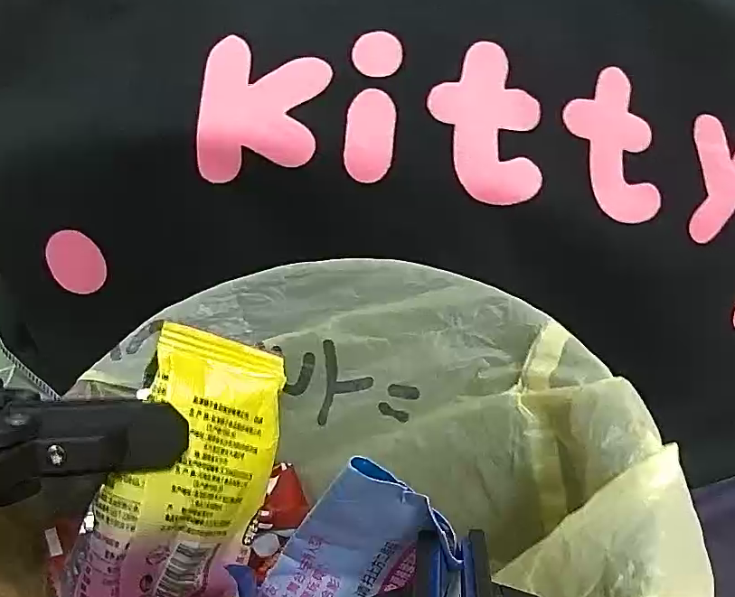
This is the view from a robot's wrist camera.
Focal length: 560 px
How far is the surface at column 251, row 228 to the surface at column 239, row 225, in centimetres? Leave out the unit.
0.6
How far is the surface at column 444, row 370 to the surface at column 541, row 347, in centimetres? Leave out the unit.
3.7
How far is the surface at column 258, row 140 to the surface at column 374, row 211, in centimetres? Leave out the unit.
5.7
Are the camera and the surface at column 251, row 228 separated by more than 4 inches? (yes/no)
Yes
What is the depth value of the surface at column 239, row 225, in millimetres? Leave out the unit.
235
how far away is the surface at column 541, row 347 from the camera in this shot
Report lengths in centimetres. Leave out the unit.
15.4
